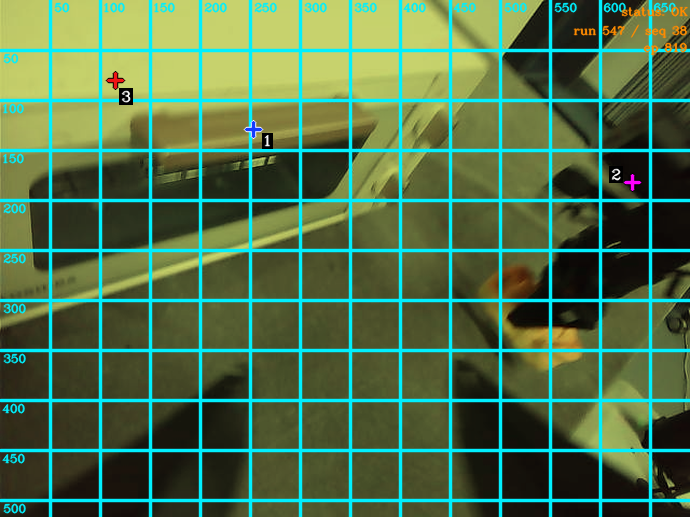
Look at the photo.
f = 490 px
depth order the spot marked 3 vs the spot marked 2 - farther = the spot marked 2
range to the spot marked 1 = 238 mm
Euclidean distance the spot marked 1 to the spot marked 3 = 62 mm
